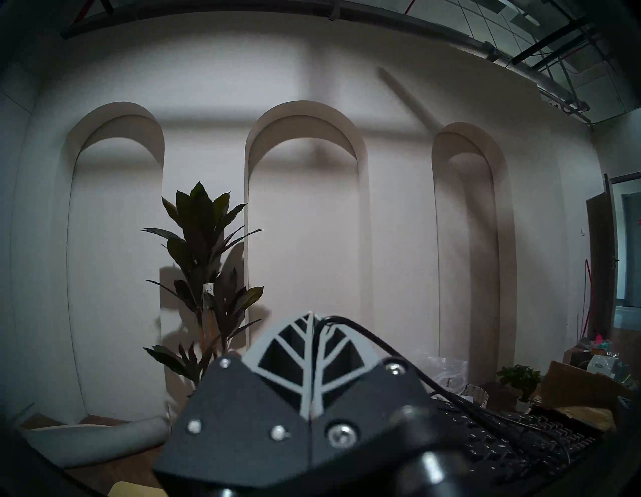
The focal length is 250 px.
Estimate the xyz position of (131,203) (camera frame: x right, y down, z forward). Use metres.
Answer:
(-1.242, -0.291, 1.493)

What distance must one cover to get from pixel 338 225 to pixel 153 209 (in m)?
1.263

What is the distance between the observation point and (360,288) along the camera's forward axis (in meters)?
1.738

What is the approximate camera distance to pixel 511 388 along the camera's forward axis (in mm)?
1754

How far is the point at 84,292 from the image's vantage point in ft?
4.635

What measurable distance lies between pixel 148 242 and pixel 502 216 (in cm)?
275.1

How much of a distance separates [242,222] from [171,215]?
417 mm

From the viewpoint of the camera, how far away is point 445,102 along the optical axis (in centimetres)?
175.9

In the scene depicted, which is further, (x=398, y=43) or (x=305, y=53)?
(x=398, y=43)

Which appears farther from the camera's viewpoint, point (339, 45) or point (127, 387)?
point (339, 45)

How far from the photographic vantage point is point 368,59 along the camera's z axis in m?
1.656

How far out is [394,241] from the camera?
160.3 cm

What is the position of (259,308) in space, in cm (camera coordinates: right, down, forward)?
(-38.3, 41.5, 162.3)

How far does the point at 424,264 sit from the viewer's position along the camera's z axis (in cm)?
163.2

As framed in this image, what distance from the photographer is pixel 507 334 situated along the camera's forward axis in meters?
1.828

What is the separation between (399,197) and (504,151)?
3.805 feet

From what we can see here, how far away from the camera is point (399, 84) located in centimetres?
169.0

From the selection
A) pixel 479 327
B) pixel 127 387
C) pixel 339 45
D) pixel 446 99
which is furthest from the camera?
pixel 479 327

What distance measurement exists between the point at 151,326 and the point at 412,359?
1.760m

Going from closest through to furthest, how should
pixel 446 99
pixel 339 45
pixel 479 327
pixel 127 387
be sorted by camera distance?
pixel 127 387 → pixel 339 45 → pixel 446 99 → pixel 479 327

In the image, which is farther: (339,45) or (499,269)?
(499,269)

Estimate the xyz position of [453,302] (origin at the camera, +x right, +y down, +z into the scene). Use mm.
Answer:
(1104, 448, 1874)

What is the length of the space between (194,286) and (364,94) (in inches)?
65.05
